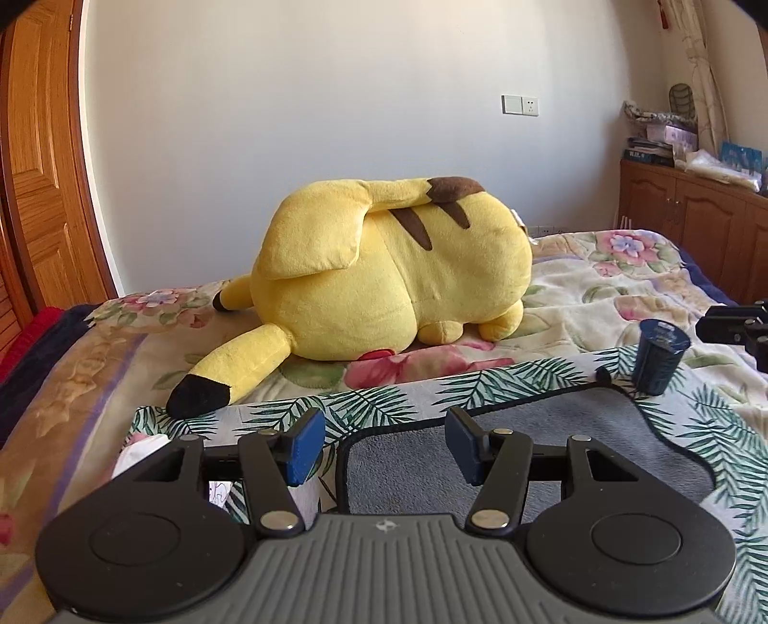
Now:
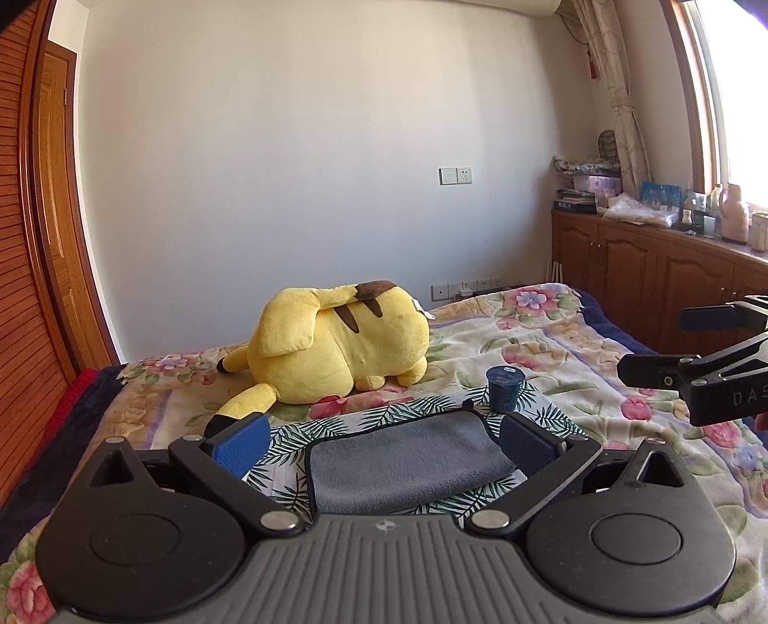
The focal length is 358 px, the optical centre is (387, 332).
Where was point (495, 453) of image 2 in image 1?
[678, 468]
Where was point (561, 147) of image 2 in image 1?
[632, 94]
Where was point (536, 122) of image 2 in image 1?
[606, 62]
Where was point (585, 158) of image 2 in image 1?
[656, 109]
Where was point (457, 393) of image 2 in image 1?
[579, 357]
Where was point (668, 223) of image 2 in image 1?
[756, 187]
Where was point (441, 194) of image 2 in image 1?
[504, 124]
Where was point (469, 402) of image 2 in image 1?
[604, 373]
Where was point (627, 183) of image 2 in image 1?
[705, 140]
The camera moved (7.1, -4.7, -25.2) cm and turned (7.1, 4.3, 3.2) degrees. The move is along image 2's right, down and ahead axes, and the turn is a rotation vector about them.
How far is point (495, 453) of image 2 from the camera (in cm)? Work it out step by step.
Match in image 1: (678, 468)
Lens distortion: too large to triangulate
Estimated depth ~ 45.0 cm
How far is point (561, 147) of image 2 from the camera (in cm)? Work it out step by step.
Match in image 1: (632, 94)
Lens distortion: too large to triangulate
Estimated depth ~ 154.3 cm
